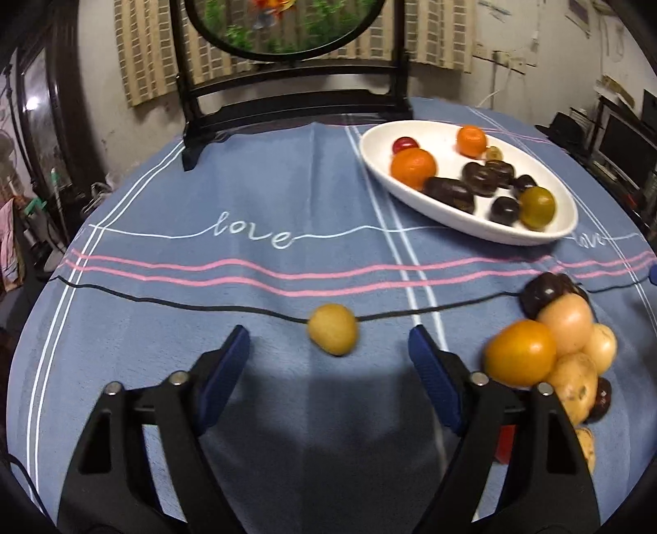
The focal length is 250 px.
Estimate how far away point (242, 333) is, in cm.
11.0
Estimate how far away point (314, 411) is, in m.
0.106
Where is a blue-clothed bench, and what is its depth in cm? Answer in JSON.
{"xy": [164, 288], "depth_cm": 15.5}
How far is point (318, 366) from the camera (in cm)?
12.2
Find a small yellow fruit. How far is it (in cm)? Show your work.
Pixel: (333, 328)
Endpoints: (311, 314), (356, 342)
Apparent size = √((356 - 311)² + (342 - 314)²) = 53 px
Actual size ≈ 2.7 cm
Distance = focal length × actual size / apparent size = 250 × 2.7 / 53 = 12.7 cm
